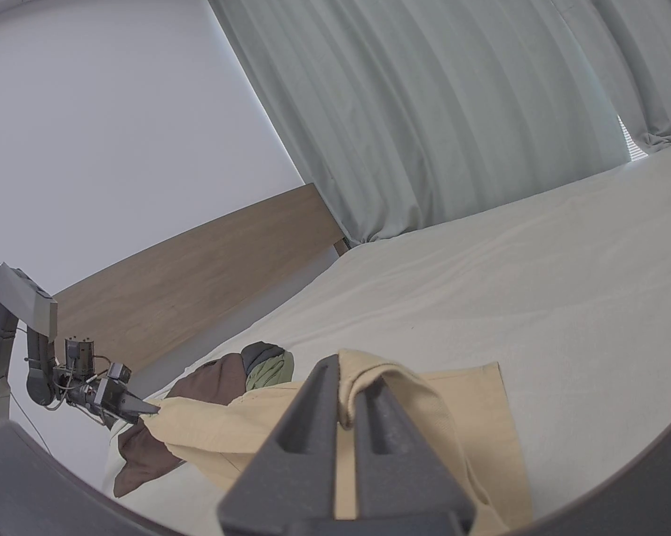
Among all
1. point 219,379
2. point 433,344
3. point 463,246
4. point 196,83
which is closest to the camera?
point 433,344

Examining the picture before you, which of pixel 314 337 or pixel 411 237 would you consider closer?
pixel 314 337

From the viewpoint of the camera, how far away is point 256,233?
1.162m

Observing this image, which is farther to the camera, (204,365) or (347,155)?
(347,155)

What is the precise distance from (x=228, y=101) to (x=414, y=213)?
4.188 feet

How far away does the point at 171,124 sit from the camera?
3.204 ft

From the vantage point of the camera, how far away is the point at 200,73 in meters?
1.077

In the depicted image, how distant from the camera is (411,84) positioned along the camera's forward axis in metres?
0.805

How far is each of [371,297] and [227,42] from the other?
1952mm

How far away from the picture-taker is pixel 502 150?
74.6 centimetres

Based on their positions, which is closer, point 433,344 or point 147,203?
point 433,344

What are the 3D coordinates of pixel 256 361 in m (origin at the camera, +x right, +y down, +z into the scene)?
(-0.190, 0.230, 0.567)

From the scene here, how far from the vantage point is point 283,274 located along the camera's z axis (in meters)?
1.204

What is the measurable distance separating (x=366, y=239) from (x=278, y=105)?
96.7 centimetres

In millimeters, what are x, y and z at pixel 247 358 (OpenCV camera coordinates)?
(-222, 232, 593)

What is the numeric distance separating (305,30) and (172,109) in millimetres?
837

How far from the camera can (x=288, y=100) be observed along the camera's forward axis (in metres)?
1.230

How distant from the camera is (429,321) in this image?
0.465m

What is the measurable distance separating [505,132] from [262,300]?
1262 mm

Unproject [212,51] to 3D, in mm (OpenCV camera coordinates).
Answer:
(-850, -1403, 1128)

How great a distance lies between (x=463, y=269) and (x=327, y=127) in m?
1.058

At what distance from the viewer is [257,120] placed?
1.308 meters

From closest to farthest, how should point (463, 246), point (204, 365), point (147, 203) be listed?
point (204, 365)
point (463, 246)
point (147, 203)
